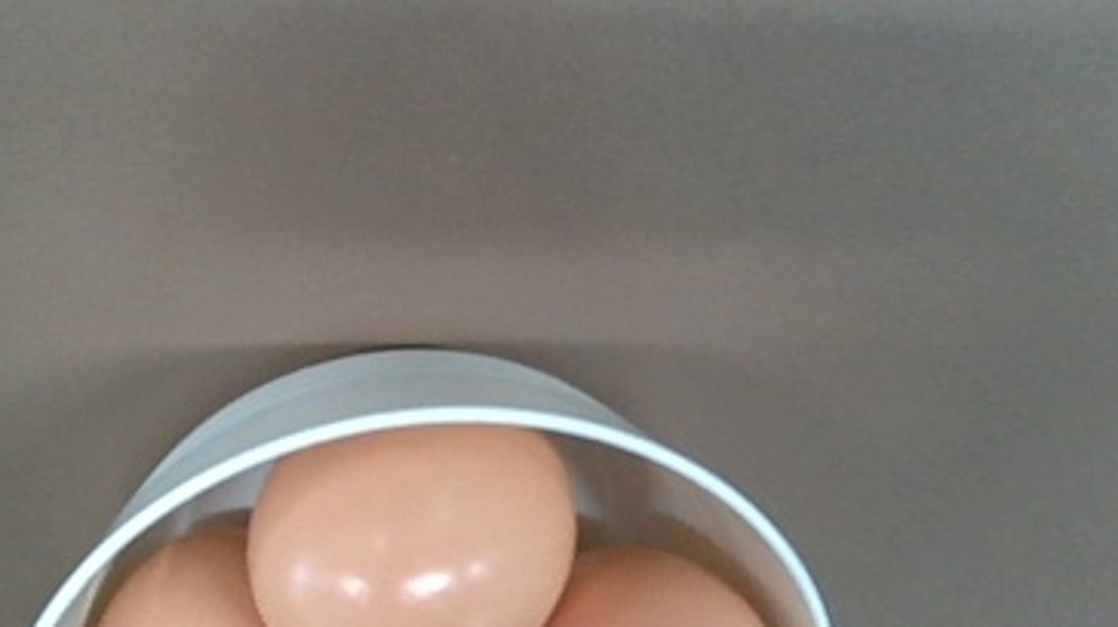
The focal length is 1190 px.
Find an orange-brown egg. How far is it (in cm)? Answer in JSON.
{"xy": [410, 551], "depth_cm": 14.3}
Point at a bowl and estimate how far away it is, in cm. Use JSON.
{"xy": [643, 496], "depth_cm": 18.6}
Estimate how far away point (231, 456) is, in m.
0.142
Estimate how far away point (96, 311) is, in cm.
17.3
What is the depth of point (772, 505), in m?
0.209
